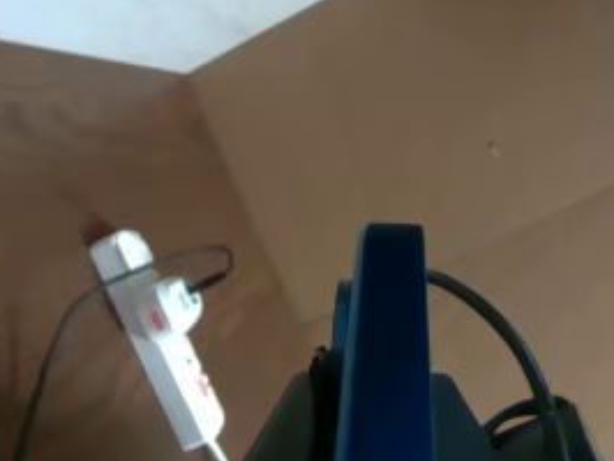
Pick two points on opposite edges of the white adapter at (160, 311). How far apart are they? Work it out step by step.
True size: about 20.4 cm
Edge pixels: (122, 232), (218, 429)
Apparent size = sqrt((218 - 122)^2 + (429 - 232)^2) = 219 px
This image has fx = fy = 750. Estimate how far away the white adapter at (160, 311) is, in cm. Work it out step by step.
Depth = focal length * true size / apparent size = 750 * 20.4 / 219 = 69.9 cm
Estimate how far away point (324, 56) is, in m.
1.07
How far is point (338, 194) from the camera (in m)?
1.07
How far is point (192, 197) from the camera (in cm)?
95.0
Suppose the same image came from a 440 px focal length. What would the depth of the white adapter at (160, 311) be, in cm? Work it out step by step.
Depth = focal length * true size / apparent size = 440 * 20.4 / 219 = 41.0 cm
